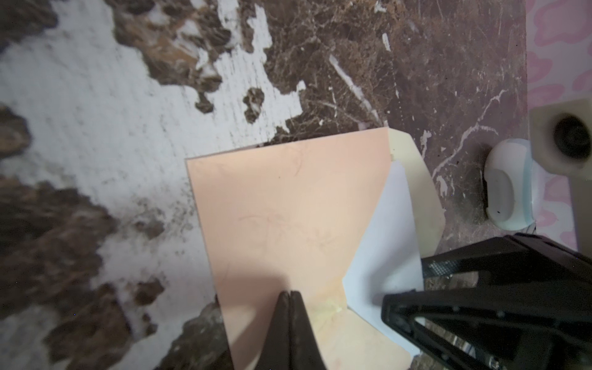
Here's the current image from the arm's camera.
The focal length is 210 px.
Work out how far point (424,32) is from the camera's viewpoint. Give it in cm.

It's about 16.8 centimetres away.

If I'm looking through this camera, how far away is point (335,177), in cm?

I'd say 11.3 centimetres.

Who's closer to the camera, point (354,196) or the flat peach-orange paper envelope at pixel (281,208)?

The flat peach-orange paper envelope at pixel (281,208) is in front.

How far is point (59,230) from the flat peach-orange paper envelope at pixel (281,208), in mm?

Close to 71 millimetres.

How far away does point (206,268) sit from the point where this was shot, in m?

Roughly 0.078 metres from the viewpoint.

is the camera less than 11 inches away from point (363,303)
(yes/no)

yes

